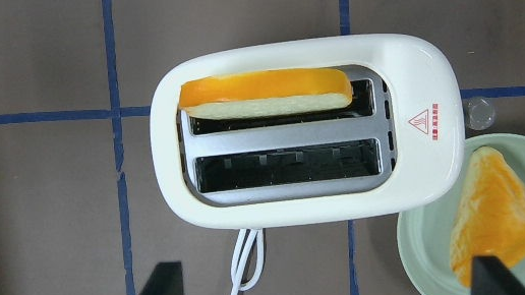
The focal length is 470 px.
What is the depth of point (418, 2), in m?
0.484
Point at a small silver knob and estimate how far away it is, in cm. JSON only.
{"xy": [478, 114], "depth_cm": 49.6}
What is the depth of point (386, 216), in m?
0.501
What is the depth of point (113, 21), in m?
0.483
